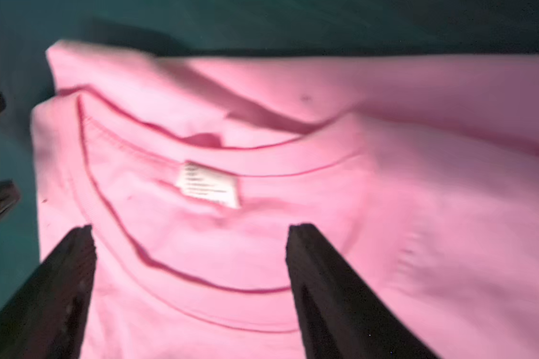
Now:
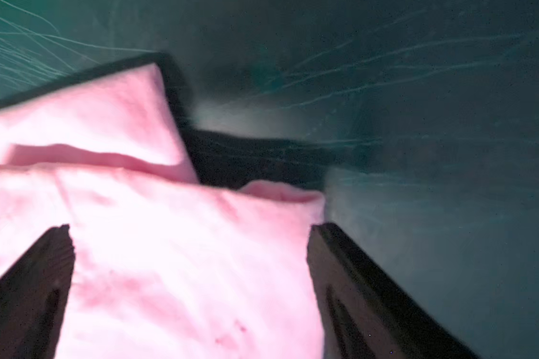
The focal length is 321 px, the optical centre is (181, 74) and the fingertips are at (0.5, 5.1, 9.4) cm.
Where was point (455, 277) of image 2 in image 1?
out of view
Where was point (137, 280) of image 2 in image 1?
[505, 289]
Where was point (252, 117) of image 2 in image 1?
out of view
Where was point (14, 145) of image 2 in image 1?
[362, 97]
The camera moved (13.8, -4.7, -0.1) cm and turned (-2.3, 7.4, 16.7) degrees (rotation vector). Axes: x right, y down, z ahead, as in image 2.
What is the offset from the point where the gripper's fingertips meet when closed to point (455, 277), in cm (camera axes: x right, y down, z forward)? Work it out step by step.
Same point in image 1: out of view, so can't triangulate
Depth by eye ≈ 11.0 cm
Right of the camera ≈ 9.4 cm
Down from the camera ≈ 6.5 cm
Offset = (right, down, depth) - fingertips = (9.4, 6.5, 11.0) - (0.5, 5.1, 9.4) = (8.9, 1.4, 1.6) cm
Would the fingertips close on that exact spot? no
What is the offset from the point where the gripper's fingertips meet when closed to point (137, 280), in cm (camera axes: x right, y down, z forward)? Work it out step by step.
Same point in image 1: (505, 289)
Lens distortion: small
Without the rotation = (505, 289) rotated by (2.3, -7.4, -16.7) degrees = (464, 166)
Shift in x = 464 - 137 = 327 px
Pixels from centre = 464 - 181 = 283 px
Depth = (focal length · move right - pixels from centre · move ahead) / shift = (321 · 13.8 - 283 · (-0.1)) / 327 = (4429.8 - (-28.3)) / 327 = 4458.1 / 327 = 13.6 cm
Right of the camera ≈ -1.9 cm
Down from the camera ≈ 8.2 cm
Offset = (right, down, depth) - fingertips = (-1.9, 8.2, 13.6) - (0.5, 5.1, 9.4) = (-2.4, 3.1, 4.2) cm
Would the fingertips close on that exact spot? no
